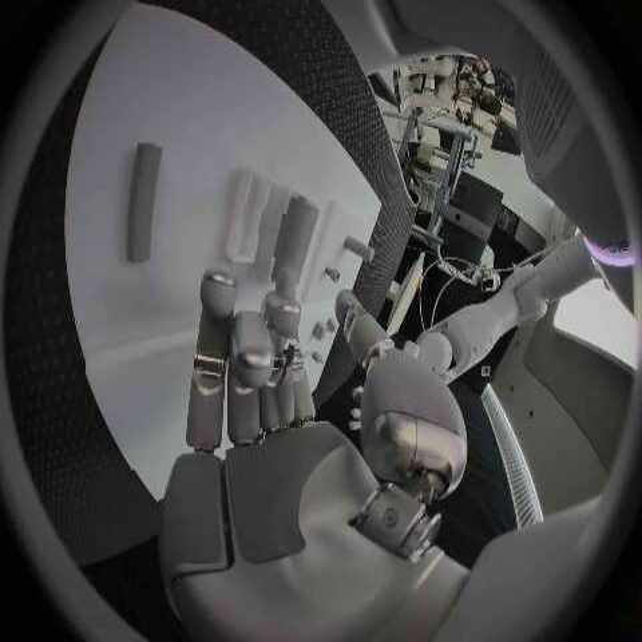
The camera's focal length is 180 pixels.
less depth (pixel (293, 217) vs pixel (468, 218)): pixel (293, 217)
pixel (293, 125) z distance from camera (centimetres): 11.3
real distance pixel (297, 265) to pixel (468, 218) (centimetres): 119.8
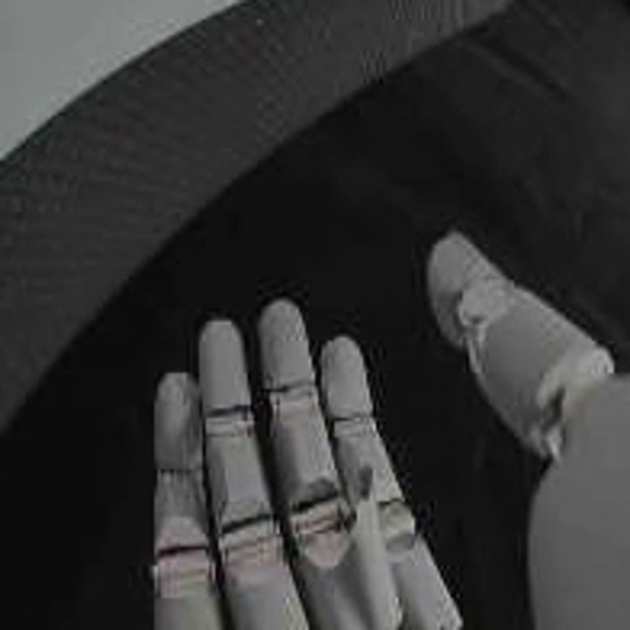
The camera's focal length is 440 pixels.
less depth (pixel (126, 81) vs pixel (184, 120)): pixel (126, 81)
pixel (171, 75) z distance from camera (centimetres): 23.0
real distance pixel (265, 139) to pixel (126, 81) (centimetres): 15.9
